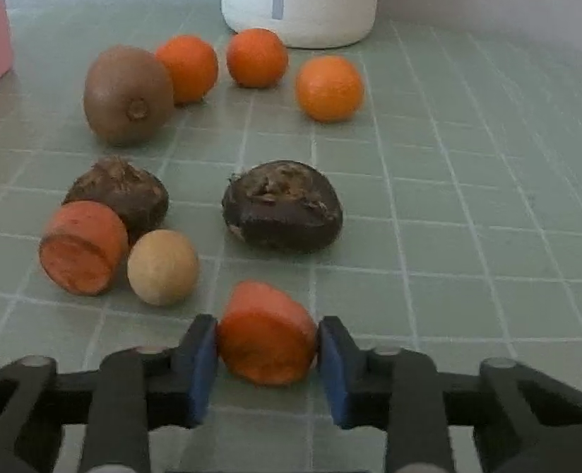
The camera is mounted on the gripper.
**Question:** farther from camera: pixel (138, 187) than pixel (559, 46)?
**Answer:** no

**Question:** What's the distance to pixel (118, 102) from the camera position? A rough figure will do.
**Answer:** 10in

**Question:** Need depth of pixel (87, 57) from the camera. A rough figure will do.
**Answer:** 14in

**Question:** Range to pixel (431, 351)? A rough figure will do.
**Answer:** 7in

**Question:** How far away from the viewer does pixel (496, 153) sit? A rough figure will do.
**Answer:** 12in

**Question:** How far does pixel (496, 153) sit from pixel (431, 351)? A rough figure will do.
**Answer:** 6in

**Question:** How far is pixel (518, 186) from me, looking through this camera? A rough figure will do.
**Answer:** 11in

